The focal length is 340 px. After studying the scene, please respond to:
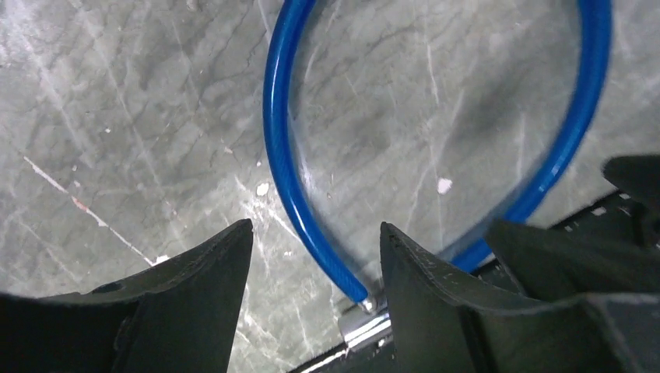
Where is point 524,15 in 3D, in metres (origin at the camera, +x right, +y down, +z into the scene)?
(0.097, -0.086, 0.165)

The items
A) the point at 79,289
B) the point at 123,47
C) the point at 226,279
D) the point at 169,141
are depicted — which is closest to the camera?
the point at 226,279

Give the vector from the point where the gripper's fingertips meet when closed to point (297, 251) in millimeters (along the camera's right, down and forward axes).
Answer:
(-13, 22, 60)

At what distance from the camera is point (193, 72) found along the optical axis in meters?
0.159

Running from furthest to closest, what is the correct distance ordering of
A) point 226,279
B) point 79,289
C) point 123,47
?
point 79,289 > point 123,47 > point 226,279

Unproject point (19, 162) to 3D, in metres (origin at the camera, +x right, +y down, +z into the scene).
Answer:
(-0.156, -0.013, 0.167)

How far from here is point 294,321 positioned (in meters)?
0.234

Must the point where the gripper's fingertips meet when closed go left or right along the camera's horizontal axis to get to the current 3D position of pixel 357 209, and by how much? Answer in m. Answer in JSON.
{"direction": "right", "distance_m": 0.023}

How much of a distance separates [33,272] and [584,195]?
1.127 ft

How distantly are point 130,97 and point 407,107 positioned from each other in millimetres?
138

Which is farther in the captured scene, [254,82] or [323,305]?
[323,305]

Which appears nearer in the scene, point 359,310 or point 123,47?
point 123,47

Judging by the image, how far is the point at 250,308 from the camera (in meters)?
0.225

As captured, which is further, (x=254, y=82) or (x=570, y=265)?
(x=254, y=82)

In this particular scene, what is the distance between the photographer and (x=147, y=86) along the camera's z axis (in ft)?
0.522

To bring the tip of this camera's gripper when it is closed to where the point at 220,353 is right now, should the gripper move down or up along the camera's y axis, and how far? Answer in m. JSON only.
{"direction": "down", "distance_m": 0.034}

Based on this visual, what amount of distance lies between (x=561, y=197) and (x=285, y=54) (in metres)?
0.193

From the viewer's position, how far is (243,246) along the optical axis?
13.1cm

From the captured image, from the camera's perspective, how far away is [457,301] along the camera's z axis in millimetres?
65

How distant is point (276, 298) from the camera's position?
0.733 ft

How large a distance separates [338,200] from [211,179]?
0.072 metres

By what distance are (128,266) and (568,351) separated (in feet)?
0.729

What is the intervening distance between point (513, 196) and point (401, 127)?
90mm

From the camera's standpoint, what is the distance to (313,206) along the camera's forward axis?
19.7 centimetres

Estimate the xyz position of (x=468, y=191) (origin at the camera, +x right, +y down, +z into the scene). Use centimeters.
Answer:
(8.5, 0.2, 20.5)

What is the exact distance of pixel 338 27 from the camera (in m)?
0.158

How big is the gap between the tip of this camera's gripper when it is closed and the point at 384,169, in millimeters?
64
